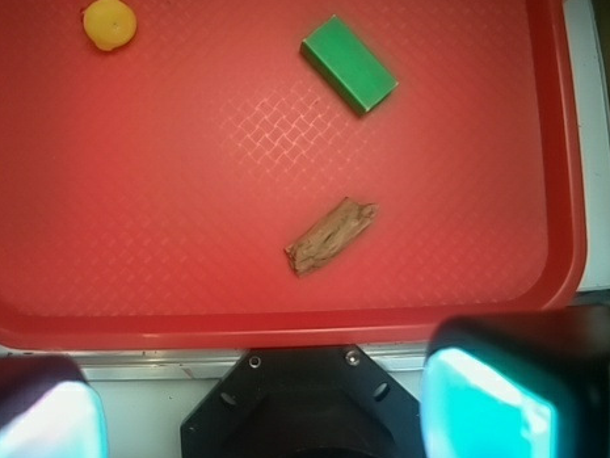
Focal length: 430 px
Question: Checking: how far is the surface at x=156, y=33 from my camera right now in cm?
Answer: 26.7 cm

Question: Checking: how far is the surface at x=214, y=362 from my camera right now in cm?
Answer: 26.6 cm

Question: Checking: how far is the surface at x=210, y=166 from my camera right now in cm?
Answer: 26.8 cm

Question: Checking: how far is the surface at x=116, y=395 from my camera right now in cm?
Answer: 26.0 cm

Question: Checking: how far is the surface at x=547, y=125 from my camera right now in cm?
Answer: 28.5 cm

Question: Checking: how far is the surface at x=445, y=24 from my camera right now in cm?
Answer: 28.5 cm

Question: Estimate how far from the lens the surface at x=43, y=137 is. (in cm)
Answer: 25.9 cm

